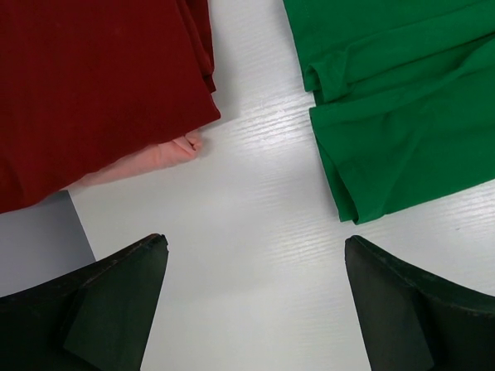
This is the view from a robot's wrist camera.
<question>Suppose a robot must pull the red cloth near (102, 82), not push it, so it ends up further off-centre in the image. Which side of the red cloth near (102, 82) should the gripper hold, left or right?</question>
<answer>left</answer>
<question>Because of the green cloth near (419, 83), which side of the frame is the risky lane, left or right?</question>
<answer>right</answer>
